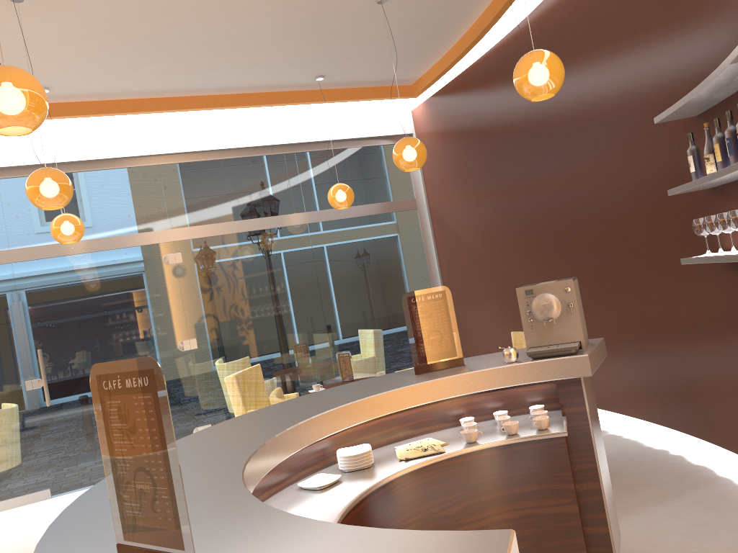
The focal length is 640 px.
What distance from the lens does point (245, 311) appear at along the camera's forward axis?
7576 mm

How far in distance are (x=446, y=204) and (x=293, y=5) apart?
3.45m

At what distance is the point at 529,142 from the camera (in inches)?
246

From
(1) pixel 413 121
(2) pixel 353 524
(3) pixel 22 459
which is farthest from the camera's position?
(1) pixel 413 121

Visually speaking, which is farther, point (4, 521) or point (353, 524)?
point (4, 521)

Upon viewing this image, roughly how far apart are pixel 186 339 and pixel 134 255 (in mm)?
1104

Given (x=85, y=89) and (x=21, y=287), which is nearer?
(x=85, y=89)

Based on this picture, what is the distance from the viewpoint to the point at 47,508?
6268mm

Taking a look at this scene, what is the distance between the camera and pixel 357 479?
8.40ft

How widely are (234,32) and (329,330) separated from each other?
3.70 meters

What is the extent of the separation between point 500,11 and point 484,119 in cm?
134

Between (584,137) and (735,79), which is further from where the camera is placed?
(584,137)

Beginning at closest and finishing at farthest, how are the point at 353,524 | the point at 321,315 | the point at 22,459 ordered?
the point at 353,524
the point at 22,459
the point at 321,315

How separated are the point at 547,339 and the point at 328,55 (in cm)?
451

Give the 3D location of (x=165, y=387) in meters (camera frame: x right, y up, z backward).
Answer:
(-0.37, -0.20, -1.17)

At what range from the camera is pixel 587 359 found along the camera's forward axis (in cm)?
287

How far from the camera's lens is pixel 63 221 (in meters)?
5.95

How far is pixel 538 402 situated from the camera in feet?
10.3

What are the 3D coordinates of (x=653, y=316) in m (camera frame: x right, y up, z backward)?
(2.16, -0.30, -4.86)

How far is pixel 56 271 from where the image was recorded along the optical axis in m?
6.87

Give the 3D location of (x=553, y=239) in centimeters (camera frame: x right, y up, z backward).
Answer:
(177, 36, -613)

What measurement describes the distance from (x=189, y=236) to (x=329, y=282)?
69.8 inches

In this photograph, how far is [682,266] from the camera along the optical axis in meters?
4.35
